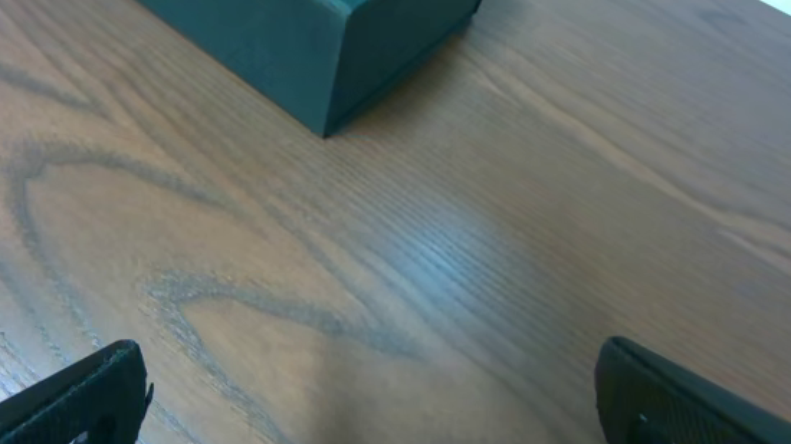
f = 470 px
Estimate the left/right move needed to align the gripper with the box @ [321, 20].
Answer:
0.8 inches to the left
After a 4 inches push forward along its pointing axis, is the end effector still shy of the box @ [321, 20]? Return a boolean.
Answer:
True
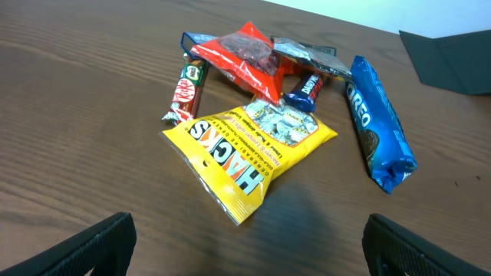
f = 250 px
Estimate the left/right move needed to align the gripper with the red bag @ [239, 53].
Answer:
0.3 inches to the left
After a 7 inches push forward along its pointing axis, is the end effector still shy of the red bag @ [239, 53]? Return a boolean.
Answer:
True
